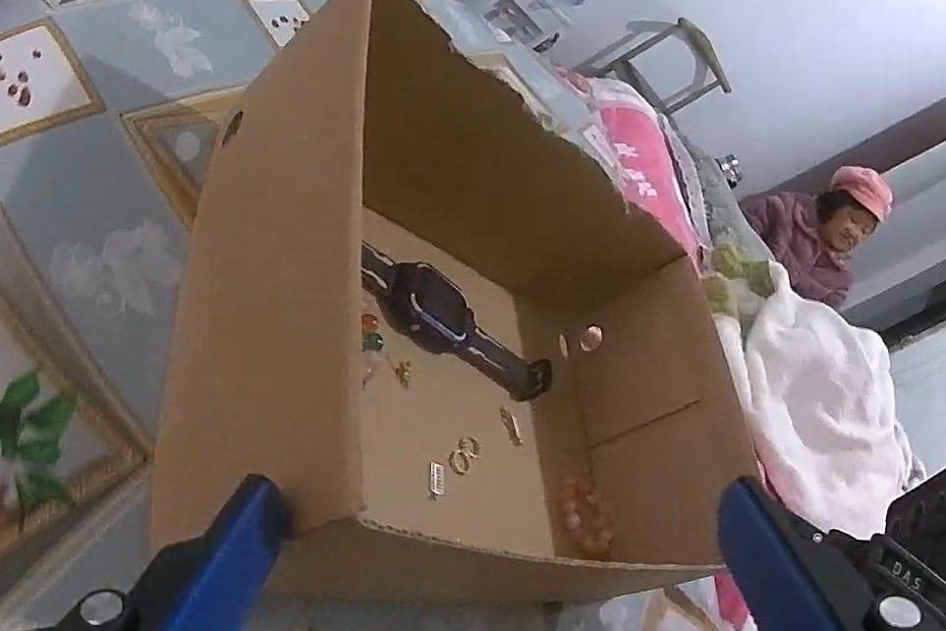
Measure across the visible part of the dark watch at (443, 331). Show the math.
Actual size ≈ 3.6 cm
Endpoints: (427, 352), (467, 302)
Apparent size = √((467 − 427)² + (352 − 302)²) = 64 px
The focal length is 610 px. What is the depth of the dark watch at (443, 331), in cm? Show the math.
Depth = focal length × actual size ÷ apparent size = 610 × 3.6 ÷ 64 = 34.3 cm
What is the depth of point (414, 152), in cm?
30.1
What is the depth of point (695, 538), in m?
0.333
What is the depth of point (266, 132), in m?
0.196
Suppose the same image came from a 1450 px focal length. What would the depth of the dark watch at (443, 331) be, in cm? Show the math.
Depth = focal length × actual size ÷ apparent size = 1450 × 3.6 ÷ 64 = 81.6 cm
